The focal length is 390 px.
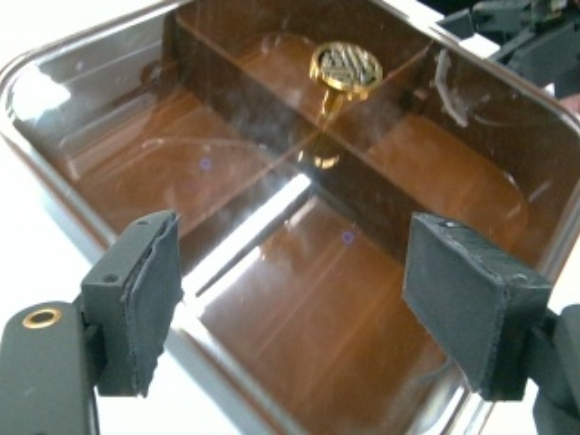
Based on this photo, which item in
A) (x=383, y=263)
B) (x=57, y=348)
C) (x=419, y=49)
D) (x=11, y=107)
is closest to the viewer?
(x=57, y=348)

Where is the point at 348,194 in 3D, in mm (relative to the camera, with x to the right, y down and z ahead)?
(33, -13, 229)

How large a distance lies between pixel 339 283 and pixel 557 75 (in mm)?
209

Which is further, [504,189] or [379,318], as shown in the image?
[504,189]

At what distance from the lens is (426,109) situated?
1.000 feet

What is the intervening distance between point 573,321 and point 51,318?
0.290 ft

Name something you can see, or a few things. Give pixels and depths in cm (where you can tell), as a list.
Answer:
- glass lid (301, 182)
- small gold knob (345, 67): 18.2 cm

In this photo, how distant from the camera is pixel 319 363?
192mm

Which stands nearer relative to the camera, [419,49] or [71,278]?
[71,278]

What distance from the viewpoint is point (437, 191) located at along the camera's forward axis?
270 mm

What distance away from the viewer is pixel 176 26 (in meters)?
0.25

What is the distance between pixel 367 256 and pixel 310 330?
0.188ft

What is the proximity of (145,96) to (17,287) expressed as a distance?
14.3 cm

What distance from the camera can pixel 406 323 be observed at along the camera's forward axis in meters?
0.21

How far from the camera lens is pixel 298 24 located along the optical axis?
0.33 metres

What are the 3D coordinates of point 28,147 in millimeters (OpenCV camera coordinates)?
(-113, -30, 159)

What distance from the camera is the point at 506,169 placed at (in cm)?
28.8

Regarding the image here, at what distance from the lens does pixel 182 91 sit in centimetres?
27.1
